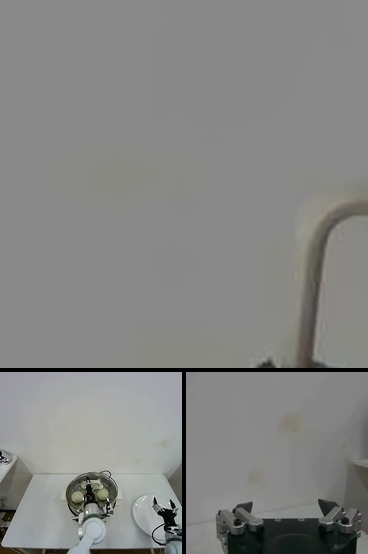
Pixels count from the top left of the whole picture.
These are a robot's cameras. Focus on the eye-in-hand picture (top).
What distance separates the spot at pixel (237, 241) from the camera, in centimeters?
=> approx. 52.5 cm
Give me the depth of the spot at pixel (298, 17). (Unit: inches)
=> approx. 19.2 in
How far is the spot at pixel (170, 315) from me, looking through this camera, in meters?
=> approx. 0.539 m
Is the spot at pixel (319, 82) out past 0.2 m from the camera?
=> yep
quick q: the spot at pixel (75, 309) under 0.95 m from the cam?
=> yep
